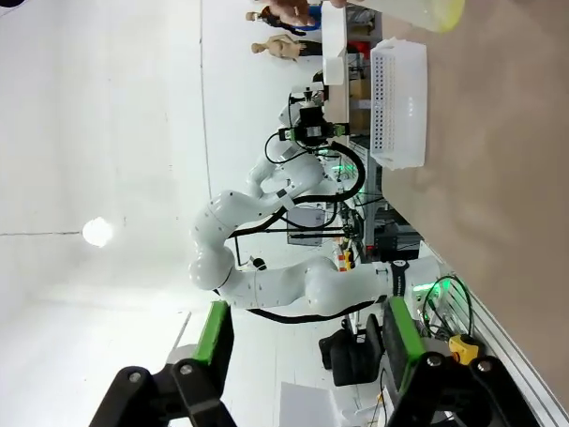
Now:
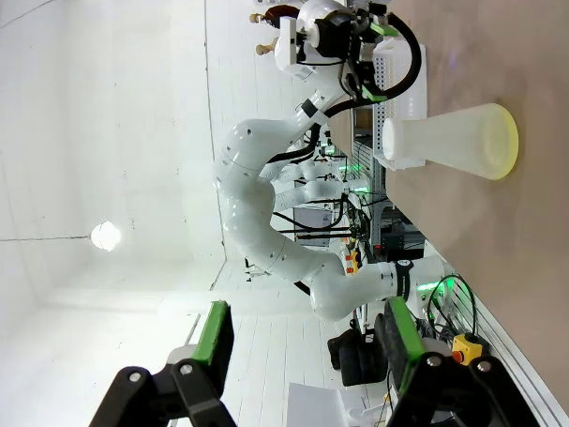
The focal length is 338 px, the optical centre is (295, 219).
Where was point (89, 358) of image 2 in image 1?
[80, 355]
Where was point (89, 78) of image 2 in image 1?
[84, 73]
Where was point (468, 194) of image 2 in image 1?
[467, 194]
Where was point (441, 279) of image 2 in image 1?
[436, 280]
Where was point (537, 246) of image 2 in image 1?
[539, 246]
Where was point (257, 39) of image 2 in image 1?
[252, 38]
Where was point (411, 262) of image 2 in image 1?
[406, 262]
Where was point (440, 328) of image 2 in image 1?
[435, 329]
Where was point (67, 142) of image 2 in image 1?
[60, 137]
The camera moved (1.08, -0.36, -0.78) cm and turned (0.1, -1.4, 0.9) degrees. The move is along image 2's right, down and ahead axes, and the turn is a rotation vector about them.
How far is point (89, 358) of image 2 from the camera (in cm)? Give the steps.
Same point in image 1: (80, 355)
Lens distortion: too large to triangulate
Depth by eye ≈ 282.7 cm
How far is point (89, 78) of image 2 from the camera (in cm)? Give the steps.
Same point in image 1: (84, 73)
Lens distortion: too large to triangulate
Depth by eye ≈ 399.8 cm
